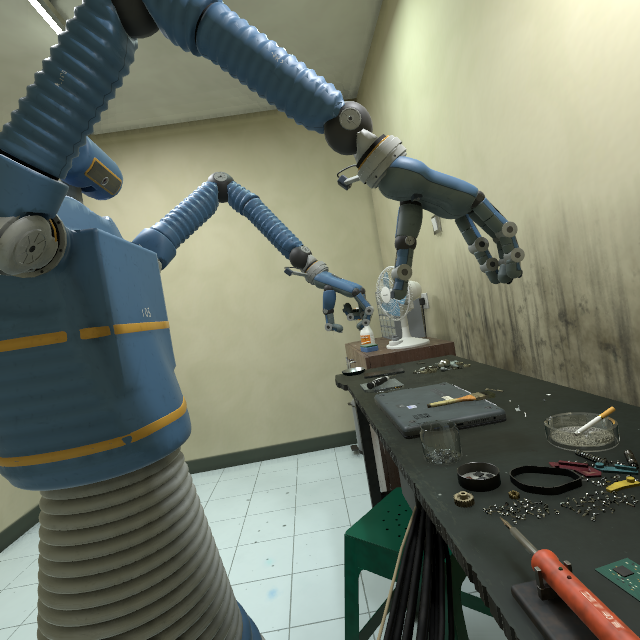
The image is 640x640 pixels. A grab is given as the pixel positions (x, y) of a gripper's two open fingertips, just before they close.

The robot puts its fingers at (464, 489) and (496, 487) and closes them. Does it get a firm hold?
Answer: No

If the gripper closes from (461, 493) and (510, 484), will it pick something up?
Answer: No

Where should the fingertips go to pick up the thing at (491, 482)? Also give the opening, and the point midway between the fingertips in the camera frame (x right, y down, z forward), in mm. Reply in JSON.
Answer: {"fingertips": [[458, 490], [507, 481]], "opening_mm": 75, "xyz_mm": [241, 245, 583]}

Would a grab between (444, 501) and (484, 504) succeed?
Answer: Yes

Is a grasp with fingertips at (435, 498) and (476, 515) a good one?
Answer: No

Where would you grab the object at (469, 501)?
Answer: [[442, 499], [487, 504]]

